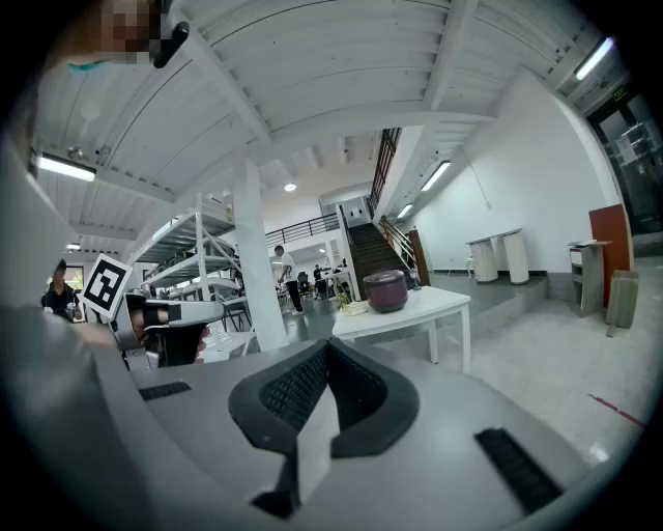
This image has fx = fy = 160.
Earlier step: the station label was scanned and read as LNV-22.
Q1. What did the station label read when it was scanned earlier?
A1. The station label read LNV-22.

Q2. Could you estimate how far the rice cooker @ (385, 290) is from the camera? (in metres) Round it.
A2. 0.8

Q3. Calculate the distance from the point at (282, 233) to the rice cooker @ (385, 290). (in metres) Round it.
A3. 7.9

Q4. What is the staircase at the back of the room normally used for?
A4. It is used for walking up and down between floors.

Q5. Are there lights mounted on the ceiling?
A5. Yes, there are lights on the ceiling.

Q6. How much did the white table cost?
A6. Can't tell from the photo.

Q7. What is the distance between the camera and the point at (282, 233)? (in metres) Round it.
A7. 8.0

